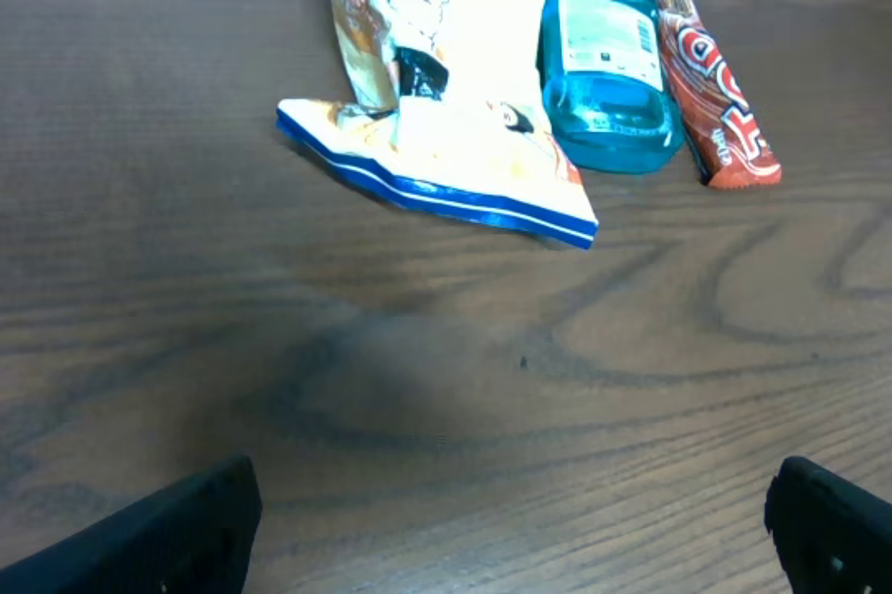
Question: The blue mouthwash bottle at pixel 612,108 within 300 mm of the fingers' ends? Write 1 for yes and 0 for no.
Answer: 1

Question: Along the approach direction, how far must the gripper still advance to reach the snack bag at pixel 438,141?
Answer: 155 mm or so.

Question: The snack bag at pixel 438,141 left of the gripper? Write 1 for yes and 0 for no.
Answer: 1

